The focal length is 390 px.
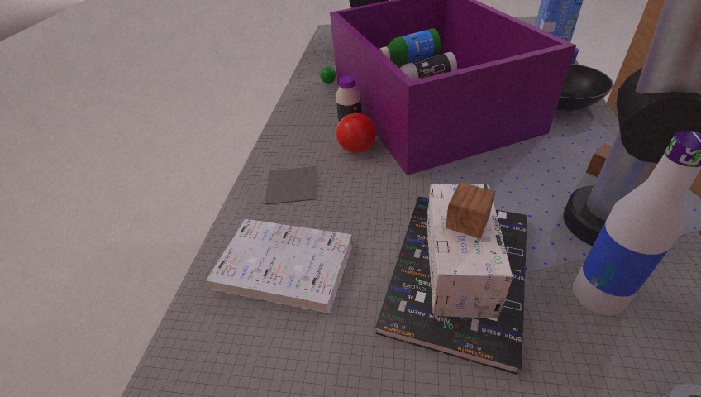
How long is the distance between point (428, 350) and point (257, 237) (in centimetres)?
28.6

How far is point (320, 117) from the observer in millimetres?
856

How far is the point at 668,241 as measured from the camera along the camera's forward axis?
0.372 m

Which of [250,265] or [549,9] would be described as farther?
[549,9]

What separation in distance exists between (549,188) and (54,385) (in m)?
1.591

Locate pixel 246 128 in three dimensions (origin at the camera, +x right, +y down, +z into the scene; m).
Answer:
(-0.640, -0.431, 2.379)

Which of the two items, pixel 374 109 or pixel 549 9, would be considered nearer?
pixel 374 109

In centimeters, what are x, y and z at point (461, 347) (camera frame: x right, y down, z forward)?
(12.5, 16.7, 43.2)

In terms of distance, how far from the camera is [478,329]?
446 mm

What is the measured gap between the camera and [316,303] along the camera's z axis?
488 mm

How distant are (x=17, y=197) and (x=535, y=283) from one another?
2.541 meters

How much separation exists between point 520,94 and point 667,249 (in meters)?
0.354

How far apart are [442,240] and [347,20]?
62.8cm

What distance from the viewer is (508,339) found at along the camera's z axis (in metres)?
0.434

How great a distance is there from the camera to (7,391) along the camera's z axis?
50.15 inches

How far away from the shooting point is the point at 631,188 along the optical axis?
0.480m

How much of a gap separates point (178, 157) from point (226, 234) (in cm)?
179.9

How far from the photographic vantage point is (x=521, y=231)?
548 millimetres

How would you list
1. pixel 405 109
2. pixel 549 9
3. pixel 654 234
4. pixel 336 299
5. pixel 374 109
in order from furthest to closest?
pixel 549 9 > pixel 374 109 > pixel 405 109 > pixel 336 299 > pixel 654 234

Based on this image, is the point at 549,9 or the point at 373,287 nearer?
the point at 373,287

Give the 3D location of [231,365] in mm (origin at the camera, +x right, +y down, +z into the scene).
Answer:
(-140, 198, 455)

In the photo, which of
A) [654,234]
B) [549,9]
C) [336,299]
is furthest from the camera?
[549,9]

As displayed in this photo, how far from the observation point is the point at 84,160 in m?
2.258
